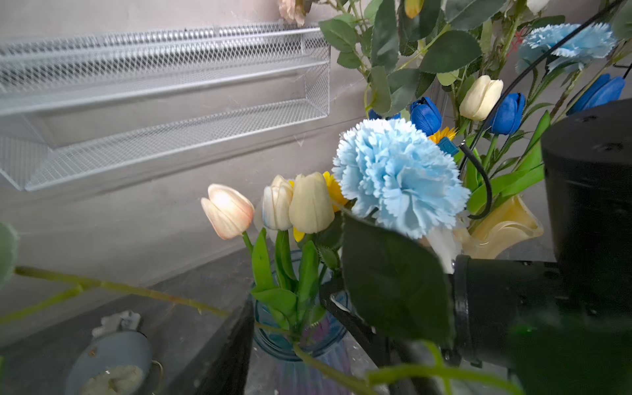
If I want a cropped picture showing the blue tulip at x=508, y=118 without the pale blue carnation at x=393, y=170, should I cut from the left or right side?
Left
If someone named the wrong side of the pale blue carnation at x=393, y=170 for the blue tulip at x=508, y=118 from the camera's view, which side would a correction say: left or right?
Right
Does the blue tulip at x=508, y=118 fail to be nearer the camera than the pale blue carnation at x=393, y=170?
Yes
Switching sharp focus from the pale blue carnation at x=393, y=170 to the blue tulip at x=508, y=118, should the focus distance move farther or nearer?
Farther
